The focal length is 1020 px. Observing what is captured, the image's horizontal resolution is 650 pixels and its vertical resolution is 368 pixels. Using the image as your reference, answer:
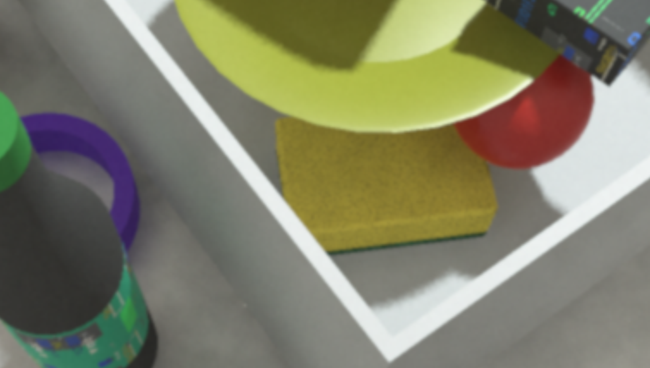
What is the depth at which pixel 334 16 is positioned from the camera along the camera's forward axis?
495 millimetres

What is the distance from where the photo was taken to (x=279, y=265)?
1.320 ft

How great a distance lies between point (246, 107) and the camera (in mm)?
573

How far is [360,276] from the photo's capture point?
0.532m

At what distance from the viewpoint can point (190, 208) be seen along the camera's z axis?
0.504 m

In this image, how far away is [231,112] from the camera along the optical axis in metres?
0.571
